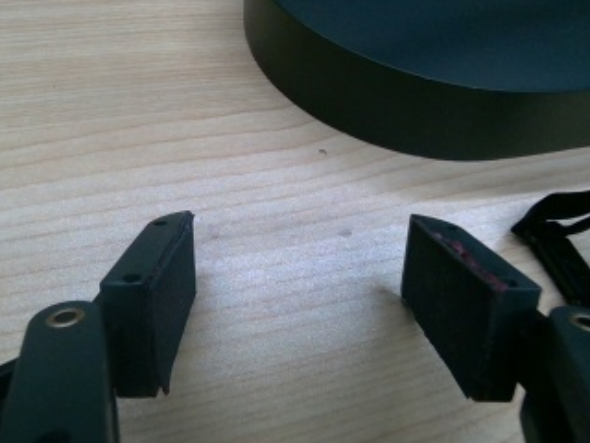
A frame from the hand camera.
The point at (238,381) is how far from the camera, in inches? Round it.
roughly 4 in

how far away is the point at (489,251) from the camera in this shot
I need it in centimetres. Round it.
roughly 8 cm

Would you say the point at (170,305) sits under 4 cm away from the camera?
no

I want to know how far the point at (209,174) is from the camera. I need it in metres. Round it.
roughly 0.13 m

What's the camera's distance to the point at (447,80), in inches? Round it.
roughly 4 in

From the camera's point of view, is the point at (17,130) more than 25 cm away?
no

